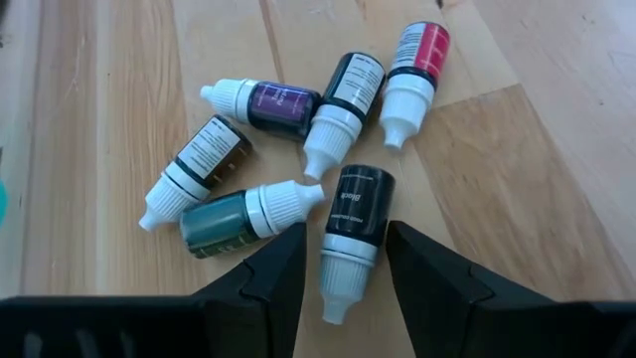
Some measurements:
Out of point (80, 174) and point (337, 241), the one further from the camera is point (80, 174).
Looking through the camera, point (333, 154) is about 4.3 in away.
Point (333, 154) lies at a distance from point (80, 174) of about 4.5 in.
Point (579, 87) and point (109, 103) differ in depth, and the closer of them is point (579, 87).
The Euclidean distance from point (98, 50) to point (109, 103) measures 1.4 in.
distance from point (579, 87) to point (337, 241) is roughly 4.2 in
